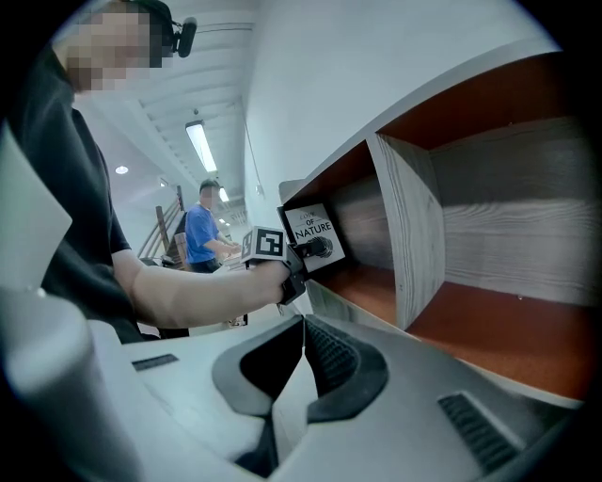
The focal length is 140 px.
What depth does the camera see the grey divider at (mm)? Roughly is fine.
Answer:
About 122mm.
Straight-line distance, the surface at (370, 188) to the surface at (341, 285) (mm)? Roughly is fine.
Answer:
They're about 210mm apart.
